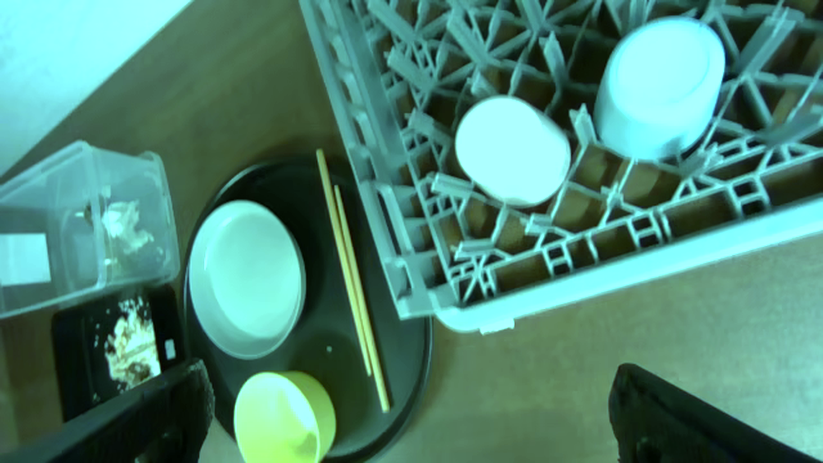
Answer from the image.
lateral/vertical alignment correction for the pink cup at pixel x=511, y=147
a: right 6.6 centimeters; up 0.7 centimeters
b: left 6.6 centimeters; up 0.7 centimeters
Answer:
a
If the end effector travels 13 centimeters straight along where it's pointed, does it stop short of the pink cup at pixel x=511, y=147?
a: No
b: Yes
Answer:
b
